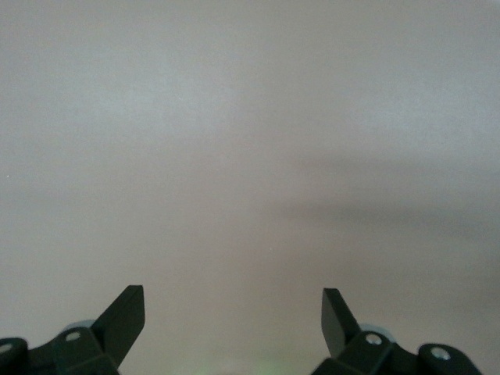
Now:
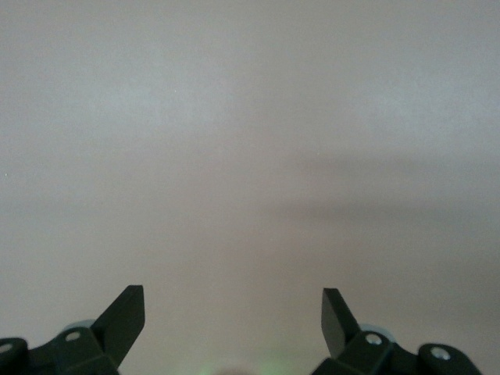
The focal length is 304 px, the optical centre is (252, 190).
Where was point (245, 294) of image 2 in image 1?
[243, 301]
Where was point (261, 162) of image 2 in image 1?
[263, 170]
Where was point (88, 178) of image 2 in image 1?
[90, 181]
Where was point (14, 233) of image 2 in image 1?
[14, 234]
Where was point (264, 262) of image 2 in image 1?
[263, 270]
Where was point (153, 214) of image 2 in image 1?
[154, 219]
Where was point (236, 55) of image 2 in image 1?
[241, 64]
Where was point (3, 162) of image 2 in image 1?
[6, 163]
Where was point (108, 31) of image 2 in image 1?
[115, 36]
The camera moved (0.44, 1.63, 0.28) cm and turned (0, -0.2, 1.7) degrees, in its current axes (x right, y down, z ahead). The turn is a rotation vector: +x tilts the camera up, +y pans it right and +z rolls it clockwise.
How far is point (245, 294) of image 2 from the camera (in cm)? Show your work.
In image 1: (243, 301)
Lens distortion: small
Corrected for the turn = (243, 301) rotated by (0, 0.2, -1.7) degrees = (247, 301)
Shift in y = 301 − 294 = 7 px, too small to triangulate
Depth by eye ≈ 65.4 cm
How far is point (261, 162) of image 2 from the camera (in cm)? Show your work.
In image 1: (263, 170)
Lens distortion: small
Corrected for the turn = (263, 170) rotated by (0, 0.2, -1.7) degrees = (263, 170)
Shift in y = 170 − 162 = 8 px, too small to triangulate
Depth by eye ≈ 60.0 cm
